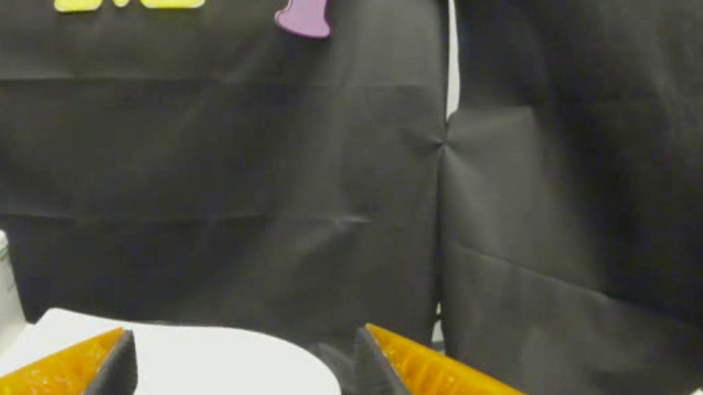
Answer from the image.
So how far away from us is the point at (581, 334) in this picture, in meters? 0.679
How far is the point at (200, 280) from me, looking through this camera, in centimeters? 111.0
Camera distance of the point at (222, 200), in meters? 1.074
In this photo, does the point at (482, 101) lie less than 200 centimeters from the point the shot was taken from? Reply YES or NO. YES.
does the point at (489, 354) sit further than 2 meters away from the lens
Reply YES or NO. NO.
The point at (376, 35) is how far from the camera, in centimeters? 105.1
